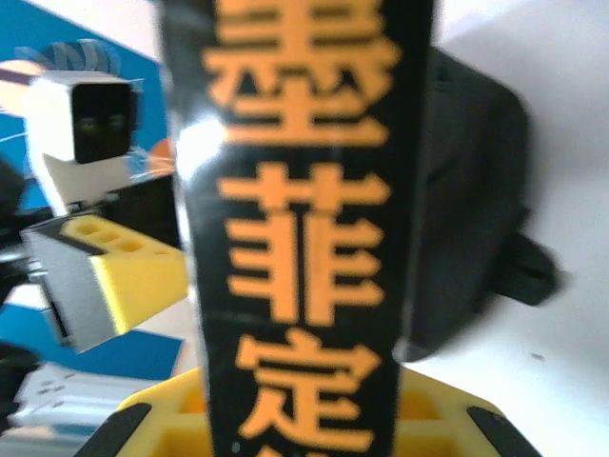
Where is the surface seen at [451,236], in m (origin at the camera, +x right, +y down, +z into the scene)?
(0.121, 0.008, 0.300)

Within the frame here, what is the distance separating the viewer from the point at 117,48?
0.731 metres

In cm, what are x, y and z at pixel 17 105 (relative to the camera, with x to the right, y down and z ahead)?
(-52.0, -22.3, 67.6)

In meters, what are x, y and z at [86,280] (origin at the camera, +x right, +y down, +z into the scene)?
(-0.085, 0.021, 0.145)

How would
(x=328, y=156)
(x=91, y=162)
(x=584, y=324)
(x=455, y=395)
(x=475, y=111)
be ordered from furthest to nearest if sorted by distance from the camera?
(x=475, y=111) > (x=584, y=324) > (x=91, y=162) > (x=455, y=395) > (x=328, y=156)

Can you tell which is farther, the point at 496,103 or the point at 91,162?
the point at 496,103

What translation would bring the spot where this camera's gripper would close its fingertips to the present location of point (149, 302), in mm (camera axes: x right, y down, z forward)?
(-62, -4, 55)

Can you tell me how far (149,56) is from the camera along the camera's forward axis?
2.469 feet

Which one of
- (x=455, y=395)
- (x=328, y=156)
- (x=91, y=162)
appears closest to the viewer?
(x=328, y=156)

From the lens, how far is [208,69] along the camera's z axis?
4.3cm

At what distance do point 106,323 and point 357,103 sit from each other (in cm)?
14.7

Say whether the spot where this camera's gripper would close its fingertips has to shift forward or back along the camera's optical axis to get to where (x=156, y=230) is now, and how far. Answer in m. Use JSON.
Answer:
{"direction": "forward", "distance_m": 0.137}

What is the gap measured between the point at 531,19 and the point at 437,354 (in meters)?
0.347

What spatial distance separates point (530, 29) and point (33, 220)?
0.464m

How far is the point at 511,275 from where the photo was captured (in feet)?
0.938

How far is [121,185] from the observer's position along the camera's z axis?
22.5cm

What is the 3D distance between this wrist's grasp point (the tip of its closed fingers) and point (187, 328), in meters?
0.776

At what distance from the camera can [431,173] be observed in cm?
27.7

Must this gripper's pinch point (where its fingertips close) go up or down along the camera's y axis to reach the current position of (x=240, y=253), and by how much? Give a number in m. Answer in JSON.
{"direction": "up", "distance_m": 0.031}

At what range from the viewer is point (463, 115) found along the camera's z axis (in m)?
0.291

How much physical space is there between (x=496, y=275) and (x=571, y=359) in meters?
0.074

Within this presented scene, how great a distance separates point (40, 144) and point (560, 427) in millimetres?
351

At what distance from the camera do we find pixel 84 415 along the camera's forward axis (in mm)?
450

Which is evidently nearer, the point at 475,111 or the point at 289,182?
the point at 289,182

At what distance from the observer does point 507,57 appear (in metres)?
0.387

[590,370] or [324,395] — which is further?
[590,370]

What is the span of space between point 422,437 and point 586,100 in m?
0.339
